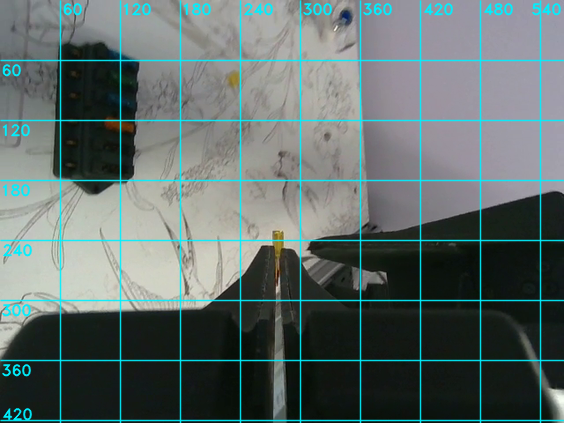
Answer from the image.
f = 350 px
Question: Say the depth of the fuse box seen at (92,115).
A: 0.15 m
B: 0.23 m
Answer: B

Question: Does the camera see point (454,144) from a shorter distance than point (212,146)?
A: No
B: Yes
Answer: A

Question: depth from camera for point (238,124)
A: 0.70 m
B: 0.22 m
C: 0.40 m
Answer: C

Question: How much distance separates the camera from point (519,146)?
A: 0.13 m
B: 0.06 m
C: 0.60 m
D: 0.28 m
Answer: C

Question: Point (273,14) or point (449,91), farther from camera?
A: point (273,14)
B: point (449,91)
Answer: B

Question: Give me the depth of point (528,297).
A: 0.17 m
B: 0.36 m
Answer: A

